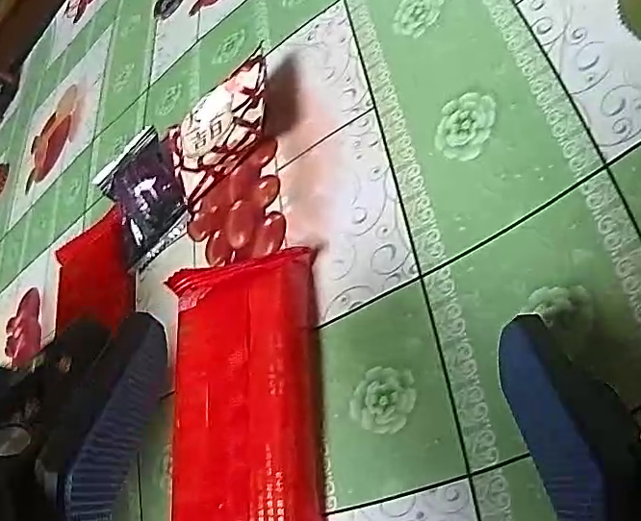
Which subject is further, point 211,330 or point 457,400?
point 211,330

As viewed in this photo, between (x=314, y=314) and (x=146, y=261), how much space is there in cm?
11.0

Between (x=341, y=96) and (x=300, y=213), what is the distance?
0.047 metres

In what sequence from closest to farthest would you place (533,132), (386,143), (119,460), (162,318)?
(119,460)
(533,132)
(386,143)
(162,318)

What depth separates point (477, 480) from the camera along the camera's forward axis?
137 millimetres

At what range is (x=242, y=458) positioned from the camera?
17.0cm

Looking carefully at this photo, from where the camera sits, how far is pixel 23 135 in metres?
0.503

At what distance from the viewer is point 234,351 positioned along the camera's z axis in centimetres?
18.7

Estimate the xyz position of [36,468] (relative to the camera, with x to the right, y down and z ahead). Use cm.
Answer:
(-4.0, 3.1, 7.4)

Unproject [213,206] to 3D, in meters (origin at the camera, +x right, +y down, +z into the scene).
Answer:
(-0.045, -0.022, 0.245)

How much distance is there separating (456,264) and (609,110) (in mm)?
60

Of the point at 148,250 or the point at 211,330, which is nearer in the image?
the point at 211,330

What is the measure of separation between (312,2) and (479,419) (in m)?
0.195

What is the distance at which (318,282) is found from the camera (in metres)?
0.193

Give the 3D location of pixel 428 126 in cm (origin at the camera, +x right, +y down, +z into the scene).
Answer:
(3.4, -4.2, 18.2)

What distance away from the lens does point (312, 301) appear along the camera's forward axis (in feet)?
0.631

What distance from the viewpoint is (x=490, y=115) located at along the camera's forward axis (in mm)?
167

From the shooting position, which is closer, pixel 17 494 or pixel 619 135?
pixel 17 494

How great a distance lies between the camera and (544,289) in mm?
141

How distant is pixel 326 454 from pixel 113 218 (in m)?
0.172

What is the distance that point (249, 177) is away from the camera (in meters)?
0.235

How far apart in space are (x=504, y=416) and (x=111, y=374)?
0.092 meters

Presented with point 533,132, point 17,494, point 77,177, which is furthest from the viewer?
point 77,177
